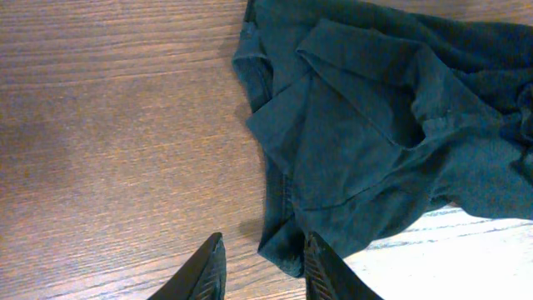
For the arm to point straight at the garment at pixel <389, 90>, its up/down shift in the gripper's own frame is 0.023 m up.
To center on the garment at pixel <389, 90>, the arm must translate right.
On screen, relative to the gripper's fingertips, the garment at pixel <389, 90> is higher.
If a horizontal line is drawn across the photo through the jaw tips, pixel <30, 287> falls below it.
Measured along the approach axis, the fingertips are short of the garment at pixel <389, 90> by 0.134 m.
